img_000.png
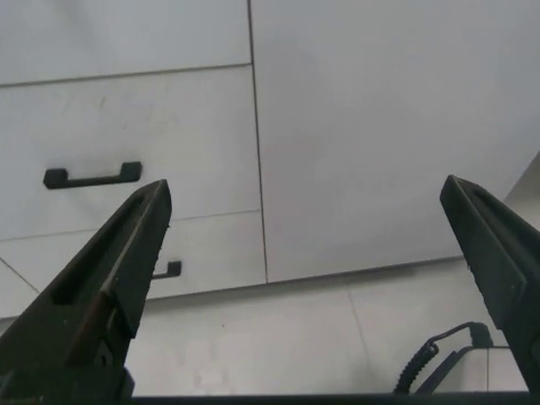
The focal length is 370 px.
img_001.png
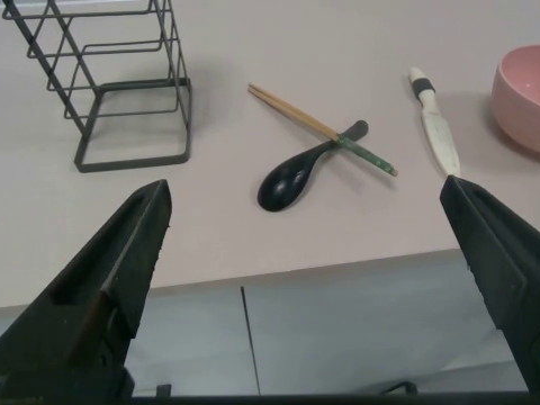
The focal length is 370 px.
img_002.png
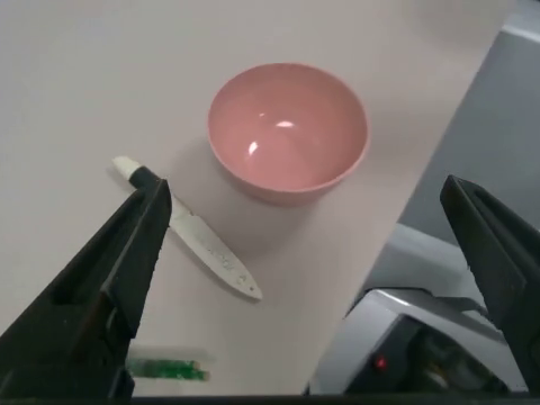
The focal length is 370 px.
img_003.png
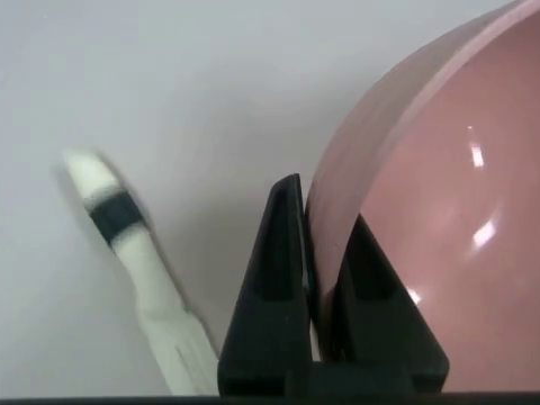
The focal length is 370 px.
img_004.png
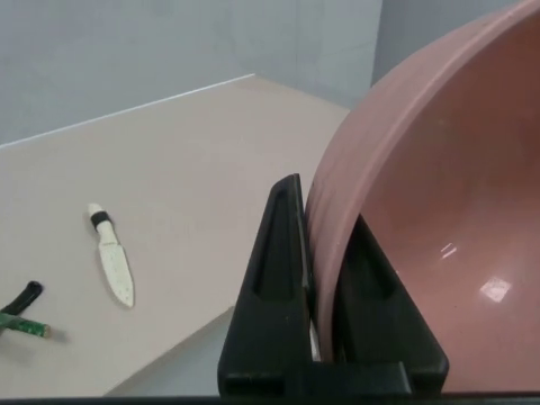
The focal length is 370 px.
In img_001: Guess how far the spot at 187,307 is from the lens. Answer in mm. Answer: 368
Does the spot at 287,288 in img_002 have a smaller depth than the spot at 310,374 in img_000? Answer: Yes
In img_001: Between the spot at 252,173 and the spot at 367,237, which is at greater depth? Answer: spot at 252,173
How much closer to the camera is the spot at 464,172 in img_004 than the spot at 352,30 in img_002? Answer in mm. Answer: 376
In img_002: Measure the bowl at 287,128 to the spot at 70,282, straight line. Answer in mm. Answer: 336
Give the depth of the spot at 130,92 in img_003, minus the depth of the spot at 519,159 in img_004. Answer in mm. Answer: 96
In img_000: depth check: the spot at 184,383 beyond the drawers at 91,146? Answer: Yes
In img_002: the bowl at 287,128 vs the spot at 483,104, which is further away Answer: spot at 483,104
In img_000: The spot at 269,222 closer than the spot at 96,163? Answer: No
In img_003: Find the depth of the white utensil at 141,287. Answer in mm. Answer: 191
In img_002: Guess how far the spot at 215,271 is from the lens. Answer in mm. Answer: 331
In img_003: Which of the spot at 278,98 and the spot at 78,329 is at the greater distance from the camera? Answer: spot at 278,98
